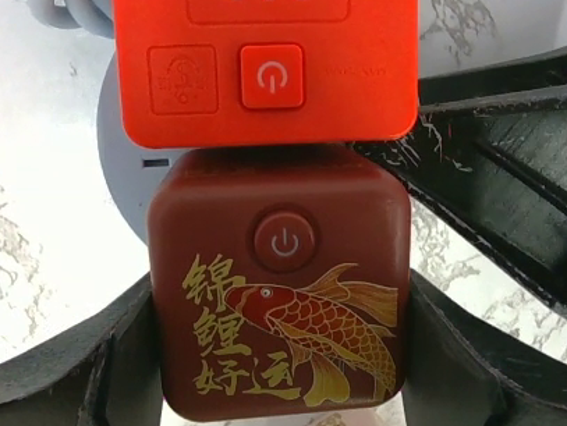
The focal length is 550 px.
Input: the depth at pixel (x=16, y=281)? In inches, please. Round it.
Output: Depth: 8 inches.
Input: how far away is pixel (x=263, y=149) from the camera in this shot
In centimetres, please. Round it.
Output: It's roughly 13 centimetres from the lens.
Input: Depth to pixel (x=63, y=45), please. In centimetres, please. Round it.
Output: Roughly 19 centimetres.
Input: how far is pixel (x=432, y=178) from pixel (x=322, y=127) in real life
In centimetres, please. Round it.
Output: ~6 centimetres
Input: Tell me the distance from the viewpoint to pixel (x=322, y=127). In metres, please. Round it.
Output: It's roughly 0.11 metres from the lens.
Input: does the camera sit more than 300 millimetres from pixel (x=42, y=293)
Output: No.
